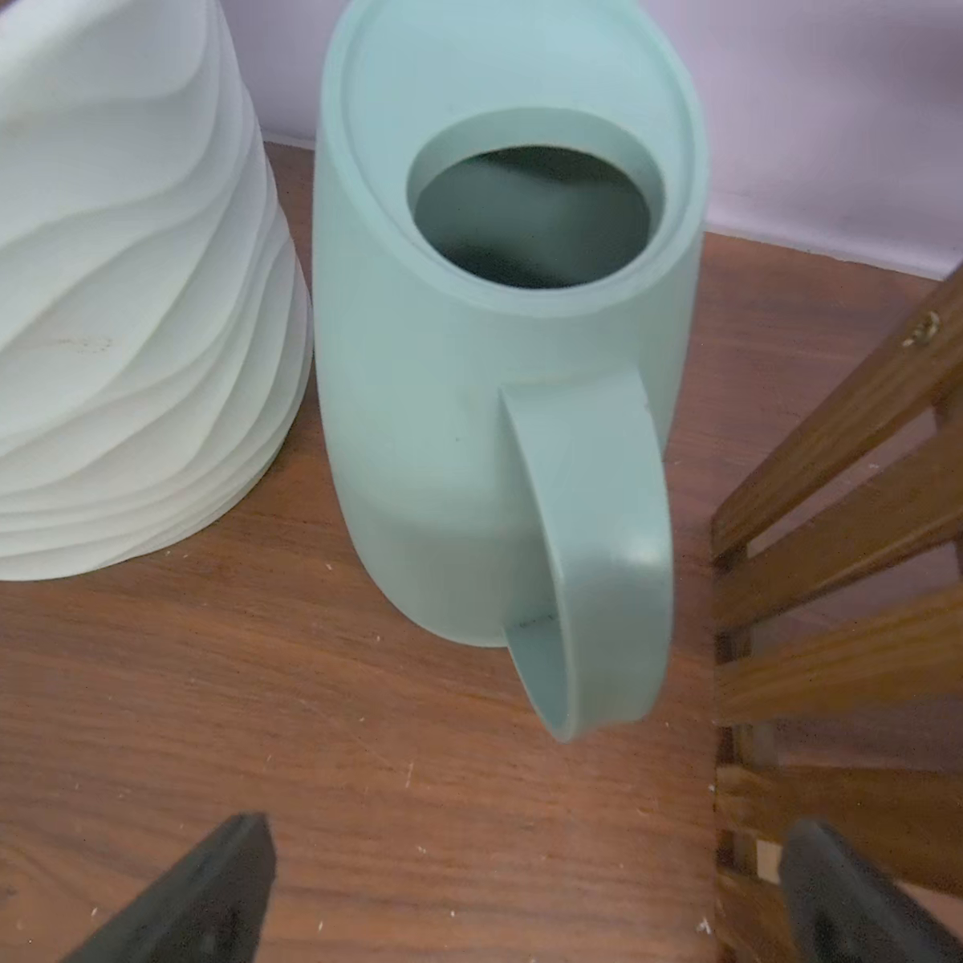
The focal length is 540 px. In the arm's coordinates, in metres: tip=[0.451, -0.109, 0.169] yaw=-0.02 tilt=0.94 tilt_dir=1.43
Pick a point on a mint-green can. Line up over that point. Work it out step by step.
Mint-green can: pixel (475, 416)
Spot straight below the gripper: (464, 815)
Offset right in the image ~ -0.012 m, after correcting for the viewing angle (in raw pixels, the point is right of the landing spot)
Offset up in the image ~ 0.077 m
Image right, in the arm's axes = (cos(yaw), sin(yaw)) = (cos(-0.02), sin(-0.02)) = (1.000, -0.020)
Image up, in the arm's axes = (-sin(yaw), cos(yaw)) = (0.020, 1.000)
Move = offset right * image right + offset up * image up = -0.012 * (1.000, -0.020) + 0.077 * (0.020, 1.000) = (-0.010, 0.077) m
Target = tip + move = (0.451, -0.109) + (-0.010, 0.077) = (0.441, -0.032) m
Distance to move = sqrt((-0.010)**2 + 0.077**2) = 0.078 m
Lined up before moving (within 0.02 m)? 0.078 >= 0.02, so no
